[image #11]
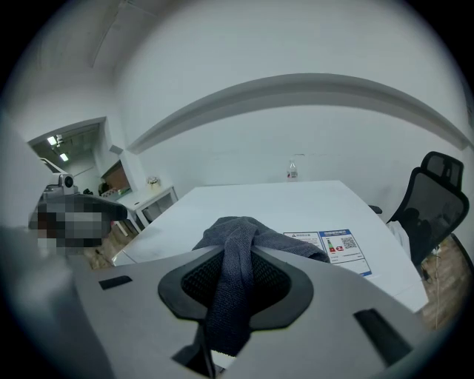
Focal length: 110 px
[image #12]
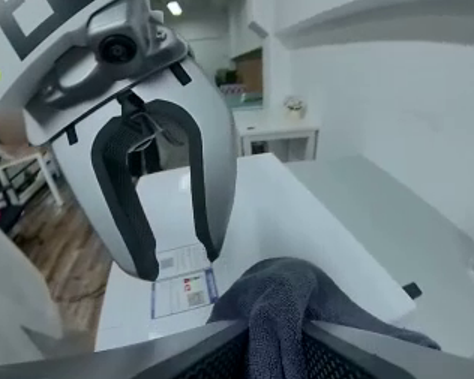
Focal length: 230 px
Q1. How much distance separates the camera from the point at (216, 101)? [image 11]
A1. 738 millimetres

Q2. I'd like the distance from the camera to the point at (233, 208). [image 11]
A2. 212 millimetres

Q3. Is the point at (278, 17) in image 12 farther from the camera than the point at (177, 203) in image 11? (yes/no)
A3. Yes

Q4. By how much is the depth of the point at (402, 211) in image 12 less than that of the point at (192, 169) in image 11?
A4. 500 millimetres

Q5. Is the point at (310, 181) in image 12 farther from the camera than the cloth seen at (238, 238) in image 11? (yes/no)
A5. Yes

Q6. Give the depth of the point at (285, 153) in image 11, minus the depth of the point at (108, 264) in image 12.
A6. -965 millimetres

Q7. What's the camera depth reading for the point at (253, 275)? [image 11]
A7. 70 millimetres

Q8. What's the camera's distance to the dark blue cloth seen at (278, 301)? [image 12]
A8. 81 millimetres

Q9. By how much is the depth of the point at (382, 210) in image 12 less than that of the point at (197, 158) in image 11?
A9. 379 millimetres

